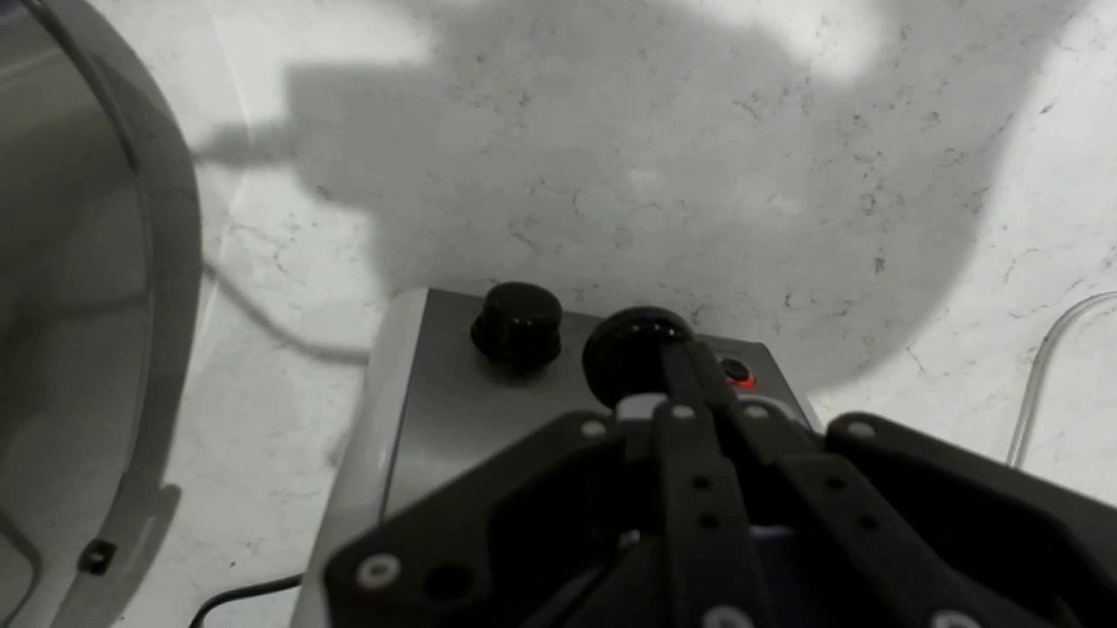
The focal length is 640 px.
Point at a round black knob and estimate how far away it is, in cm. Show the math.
Location: (513, 332)
Opposite edges: (473, 324), (559, 327)
Size in the image = sqrt((559 - 473)^2 + (327 - 324)^2) = 86 px
Physical size: about 2.9 cm
Distance from the camera = focal length * physical size / size in the image = 640 * 2.9 / 86 = 21.6 cm
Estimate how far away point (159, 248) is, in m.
0.232
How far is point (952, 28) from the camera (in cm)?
21.4
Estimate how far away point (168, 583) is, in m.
0.343
